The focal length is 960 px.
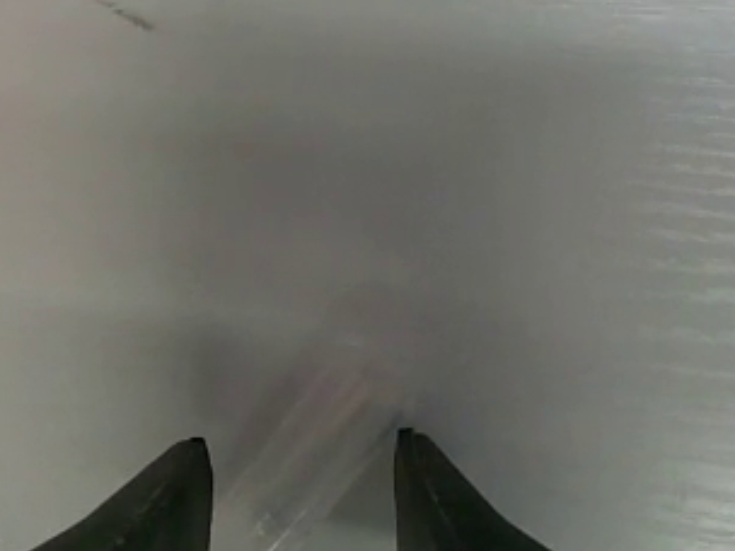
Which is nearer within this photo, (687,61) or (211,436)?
(687,61)

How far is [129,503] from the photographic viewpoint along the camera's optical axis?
4.33 inches

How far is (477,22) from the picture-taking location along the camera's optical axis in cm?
13.6

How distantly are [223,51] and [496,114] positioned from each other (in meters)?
0.041

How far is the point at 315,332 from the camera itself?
150 mm

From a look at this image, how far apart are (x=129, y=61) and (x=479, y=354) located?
0.069 meters

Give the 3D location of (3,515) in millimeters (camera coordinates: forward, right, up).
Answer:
(169, -66, -44)

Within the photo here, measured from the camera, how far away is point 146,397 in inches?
6.23

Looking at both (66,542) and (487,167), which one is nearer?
(66,542)

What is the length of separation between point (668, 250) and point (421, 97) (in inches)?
1.63

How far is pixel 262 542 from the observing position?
16.1cm

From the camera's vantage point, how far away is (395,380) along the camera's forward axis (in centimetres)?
15.0

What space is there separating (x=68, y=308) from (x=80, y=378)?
0.040ft

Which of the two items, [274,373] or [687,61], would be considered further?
[274,373]

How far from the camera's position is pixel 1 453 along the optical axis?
0.166 metres

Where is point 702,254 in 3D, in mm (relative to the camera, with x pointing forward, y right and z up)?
(138, 47, 3)

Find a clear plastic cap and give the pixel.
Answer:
(337, 387)

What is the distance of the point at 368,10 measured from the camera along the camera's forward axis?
0.138 metres
